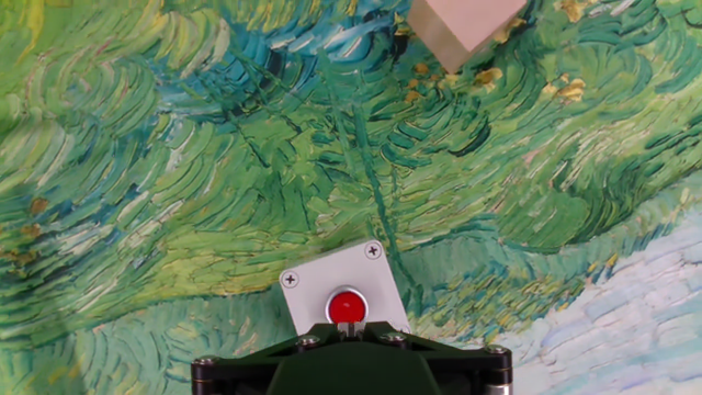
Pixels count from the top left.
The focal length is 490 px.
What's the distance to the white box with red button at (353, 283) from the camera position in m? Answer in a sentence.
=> The camera's distance to the white box with red button at (353, 283) comes out to 0.340m.
